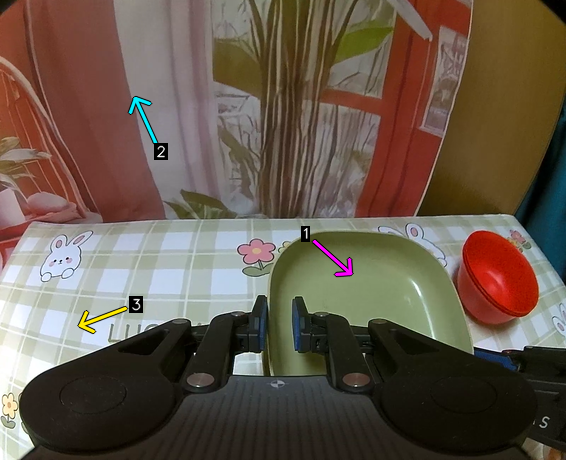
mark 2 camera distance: 8 in
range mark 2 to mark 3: 9 in
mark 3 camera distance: 7 in
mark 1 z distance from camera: 8 in
